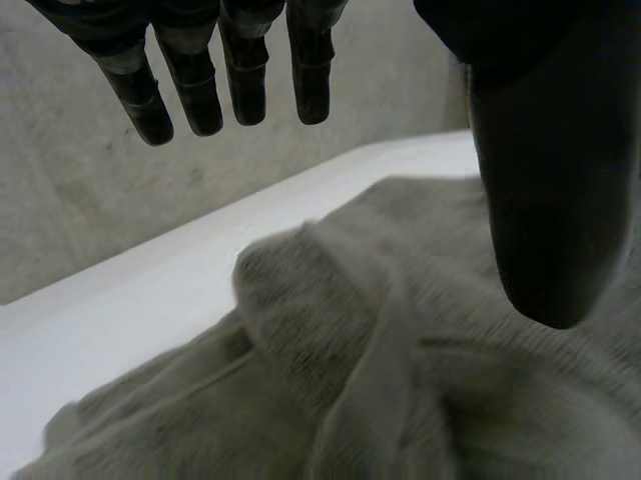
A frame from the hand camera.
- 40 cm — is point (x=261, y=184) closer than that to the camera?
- Nope.
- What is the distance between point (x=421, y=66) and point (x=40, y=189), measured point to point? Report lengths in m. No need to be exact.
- Roughly 0.97 m.
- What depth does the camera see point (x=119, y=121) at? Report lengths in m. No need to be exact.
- It's roughly 0.59 m from the lens.
